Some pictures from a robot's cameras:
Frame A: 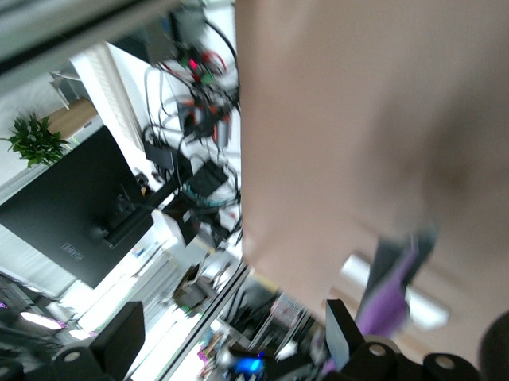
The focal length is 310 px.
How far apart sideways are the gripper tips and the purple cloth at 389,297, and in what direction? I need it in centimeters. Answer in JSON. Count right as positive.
{"right_cm": 16.1}
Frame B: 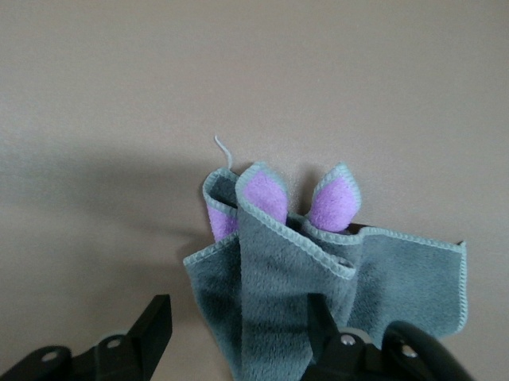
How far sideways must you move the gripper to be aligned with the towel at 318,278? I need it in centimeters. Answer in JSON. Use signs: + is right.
{"right_cm": 4.1}
